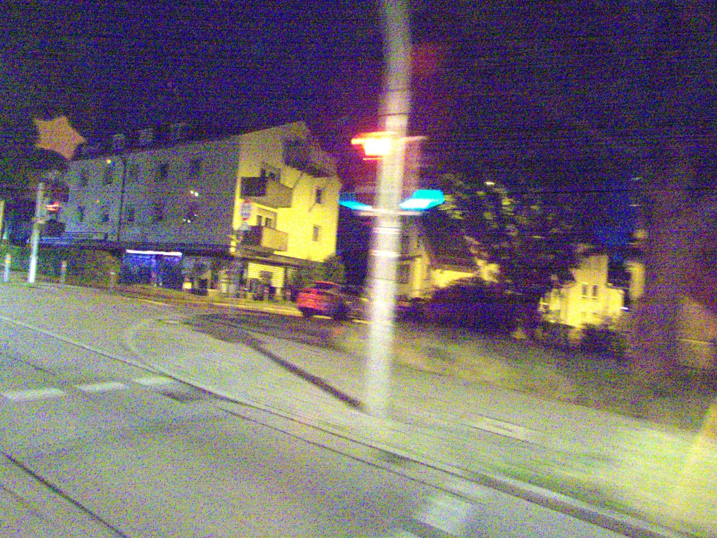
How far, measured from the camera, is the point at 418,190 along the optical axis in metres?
5.07

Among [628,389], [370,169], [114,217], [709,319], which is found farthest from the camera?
[114,217]

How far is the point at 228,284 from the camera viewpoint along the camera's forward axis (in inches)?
1020

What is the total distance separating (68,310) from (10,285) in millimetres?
5787

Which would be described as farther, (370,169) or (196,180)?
(196,180)

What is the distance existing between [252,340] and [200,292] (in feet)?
61.6

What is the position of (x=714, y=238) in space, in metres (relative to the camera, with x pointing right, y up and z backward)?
(13.09, 1.05, -16.78)

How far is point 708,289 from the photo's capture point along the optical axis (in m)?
16.8

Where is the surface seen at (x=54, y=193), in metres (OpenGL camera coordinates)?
(-23.28, 5.52, -33.16)

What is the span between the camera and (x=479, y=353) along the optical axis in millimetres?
9749

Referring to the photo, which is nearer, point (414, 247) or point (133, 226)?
point (133, 226)

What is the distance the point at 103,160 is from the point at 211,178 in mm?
11855

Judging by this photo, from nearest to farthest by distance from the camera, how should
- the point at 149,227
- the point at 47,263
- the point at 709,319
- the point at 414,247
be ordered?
the point at 709,319 → the point at 47,263 → the point at 149,227 → the point at 414,247

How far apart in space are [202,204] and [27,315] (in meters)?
18.4

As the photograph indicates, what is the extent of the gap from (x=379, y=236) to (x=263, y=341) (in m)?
4.48

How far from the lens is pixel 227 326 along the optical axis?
10.3 metres

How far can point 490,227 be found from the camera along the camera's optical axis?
1958cm

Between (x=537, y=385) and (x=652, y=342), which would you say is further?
(x=652, y=342)

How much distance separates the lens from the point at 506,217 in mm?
17405

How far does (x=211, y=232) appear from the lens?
85.0 feet

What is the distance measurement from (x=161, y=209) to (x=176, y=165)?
2.95 meters

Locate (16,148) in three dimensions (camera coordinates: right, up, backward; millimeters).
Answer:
(-14785, 5015, -18704)

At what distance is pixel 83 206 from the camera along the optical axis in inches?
1299
